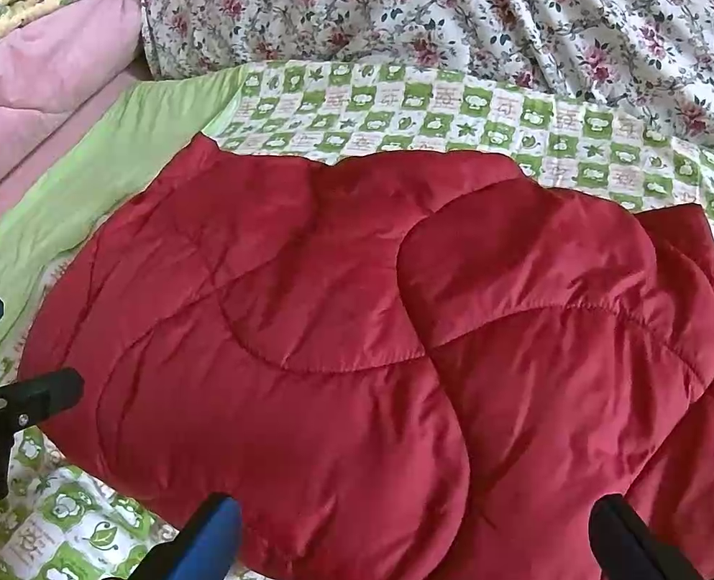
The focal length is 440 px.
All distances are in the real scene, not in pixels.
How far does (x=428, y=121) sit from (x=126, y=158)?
0.509 m

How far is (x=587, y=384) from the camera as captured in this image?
17.0 cm

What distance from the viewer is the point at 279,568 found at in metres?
0.164

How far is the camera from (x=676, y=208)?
0.838 feet

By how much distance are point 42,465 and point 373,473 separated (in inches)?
13.02

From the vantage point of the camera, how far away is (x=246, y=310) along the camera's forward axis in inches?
9.11

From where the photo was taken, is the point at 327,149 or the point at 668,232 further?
the point at 327,149

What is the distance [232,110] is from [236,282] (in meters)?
0.543

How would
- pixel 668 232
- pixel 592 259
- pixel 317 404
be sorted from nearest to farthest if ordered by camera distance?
pixel 317 404, pixel 592 259, pixel 668 232

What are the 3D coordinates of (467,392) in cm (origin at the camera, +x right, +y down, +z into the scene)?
(4.7, 4.3, 18.0)

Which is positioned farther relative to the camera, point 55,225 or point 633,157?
point 55,225

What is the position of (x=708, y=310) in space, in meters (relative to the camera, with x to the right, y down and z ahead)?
(0.193, 0.002, 0.189)

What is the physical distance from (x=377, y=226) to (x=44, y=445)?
1.139 ft

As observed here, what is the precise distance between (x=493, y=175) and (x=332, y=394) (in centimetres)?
18.9

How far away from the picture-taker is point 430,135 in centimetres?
54.3

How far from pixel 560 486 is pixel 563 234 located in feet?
0.454

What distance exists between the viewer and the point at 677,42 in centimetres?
39.9

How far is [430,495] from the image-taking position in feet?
0.521

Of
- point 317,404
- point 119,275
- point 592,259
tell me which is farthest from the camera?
point 119,275

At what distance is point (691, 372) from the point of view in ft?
0.552

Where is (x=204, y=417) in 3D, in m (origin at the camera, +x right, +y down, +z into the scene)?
(-0.074, 0.057, 0.196)

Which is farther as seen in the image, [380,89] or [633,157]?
[380,89]

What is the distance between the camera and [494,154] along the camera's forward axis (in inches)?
11.76
